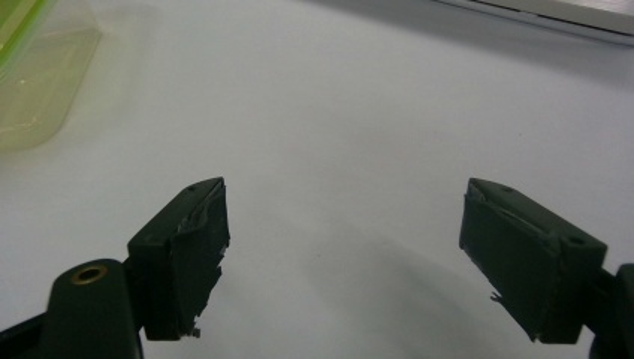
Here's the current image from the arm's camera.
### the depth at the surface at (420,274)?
I'd estimate 0.129 metres.

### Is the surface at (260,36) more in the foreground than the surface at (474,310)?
No

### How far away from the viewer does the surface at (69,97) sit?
It's 0.215 metres away.

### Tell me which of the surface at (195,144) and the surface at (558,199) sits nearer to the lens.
Going with the surface at (558,199).

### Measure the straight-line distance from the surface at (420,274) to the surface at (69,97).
The distance is about 0.241 metres.

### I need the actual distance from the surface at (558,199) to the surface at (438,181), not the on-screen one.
Looks like 0.049 metres.

